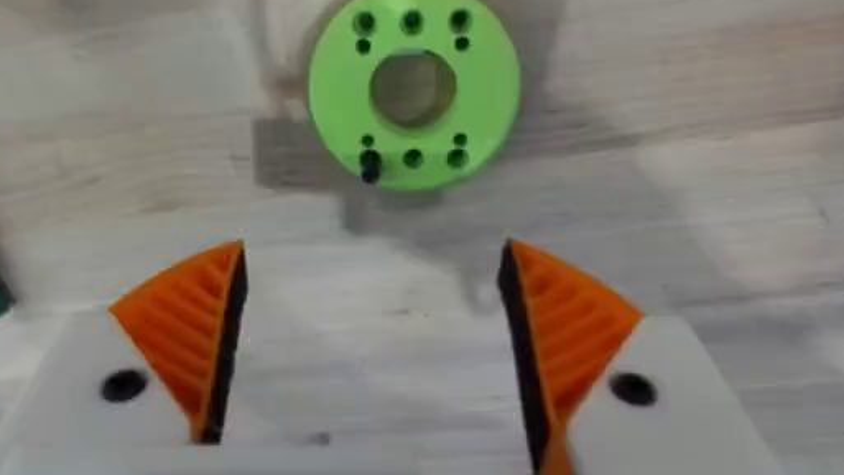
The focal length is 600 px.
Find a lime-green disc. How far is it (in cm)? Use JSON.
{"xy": [415, 13], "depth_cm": 24.5}
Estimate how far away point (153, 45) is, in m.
0.274
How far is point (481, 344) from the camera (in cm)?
32.6
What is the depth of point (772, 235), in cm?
28.5
